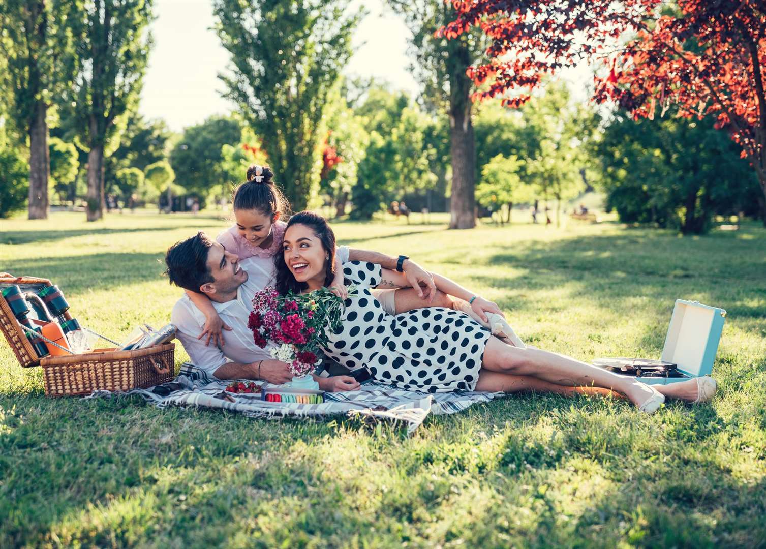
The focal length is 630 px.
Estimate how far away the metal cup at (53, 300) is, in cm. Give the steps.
Edges: (44, 287), (64, 313)
Physical size ~ 24.8 cm
Size in pixels = sqrt((64 - 44)**2 + (313 - 287)**2) = 33 px
Distance from the camera = focal length * physical size / size in pixels = 630 * 24.8 / 33 = 473.5 cm
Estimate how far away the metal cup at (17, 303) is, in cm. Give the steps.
Edges: (8, 286), (25, 318)
Physical size ~ 23.5 cm
Size in pixels = sqrt((25 - 8)**2 + (318 - 286)**2) = 36 px
Distance from the camera = focal length * physical size / size in pixels = 630 * 23.5 / 36 = 411.2 cm
